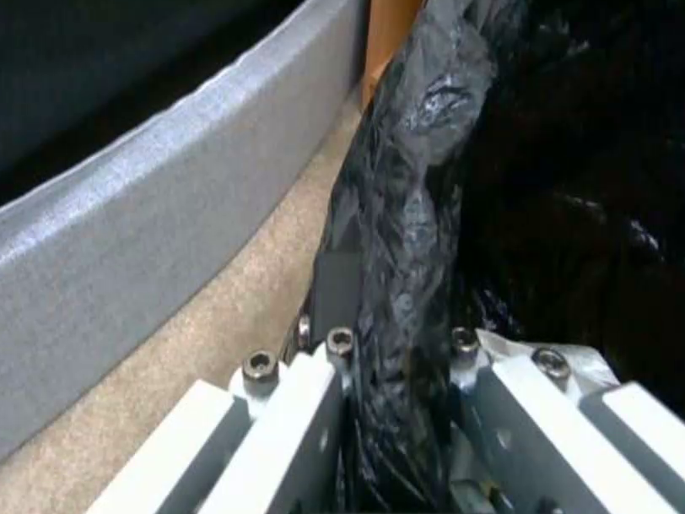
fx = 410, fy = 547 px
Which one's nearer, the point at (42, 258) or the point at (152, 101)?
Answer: point at (42, 258)
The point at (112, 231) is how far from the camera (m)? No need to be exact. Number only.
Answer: 0.40
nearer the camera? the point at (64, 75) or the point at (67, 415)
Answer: point at (64, 75)
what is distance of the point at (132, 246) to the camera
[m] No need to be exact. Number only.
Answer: 0.42
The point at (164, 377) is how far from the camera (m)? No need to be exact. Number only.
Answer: 0.48
